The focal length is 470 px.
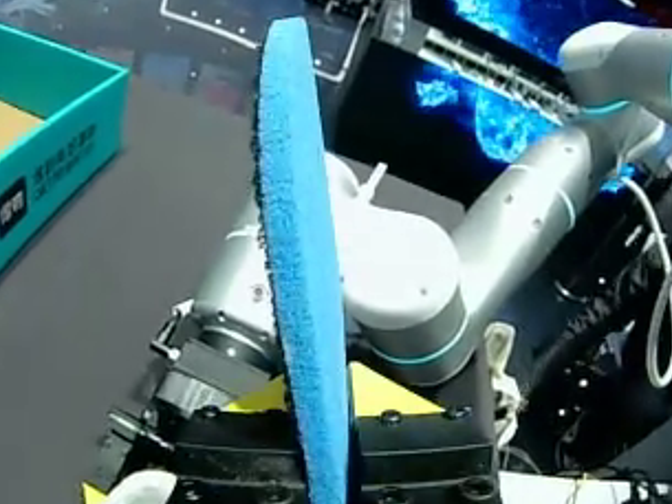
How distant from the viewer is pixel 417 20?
201.8cm

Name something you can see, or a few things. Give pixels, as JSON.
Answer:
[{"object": "insole", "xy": [291, 221]}]

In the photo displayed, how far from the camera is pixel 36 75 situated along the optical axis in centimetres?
58.0

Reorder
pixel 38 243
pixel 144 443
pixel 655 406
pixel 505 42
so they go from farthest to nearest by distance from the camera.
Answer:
pixel 505 42, pixel 655 406, pixel 38 243, pixel 144 443

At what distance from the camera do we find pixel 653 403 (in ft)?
3.584

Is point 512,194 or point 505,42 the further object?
point 505,42

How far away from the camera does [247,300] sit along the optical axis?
347mm

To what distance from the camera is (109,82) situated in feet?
1.730

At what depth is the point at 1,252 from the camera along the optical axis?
41.4cm

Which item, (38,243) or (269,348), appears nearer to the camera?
(269,348)

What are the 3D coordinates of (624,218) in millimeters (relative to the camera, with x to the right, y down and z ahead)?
(1536, -138, 2148)

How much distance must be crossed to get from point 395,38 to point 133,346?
2.010 m

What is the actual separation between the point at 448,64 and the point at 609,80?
1.767 metres

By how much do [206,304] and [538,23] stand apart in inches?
85.85

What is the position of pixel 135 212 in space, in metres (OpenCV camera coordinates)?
(-0.270, -0.048, 0.586)

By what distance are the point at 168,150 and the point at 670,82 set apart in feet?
2.291

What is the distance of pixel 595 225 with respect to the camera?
2336 millimetres

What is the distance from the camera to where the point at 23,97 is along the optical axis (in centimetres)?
60.8
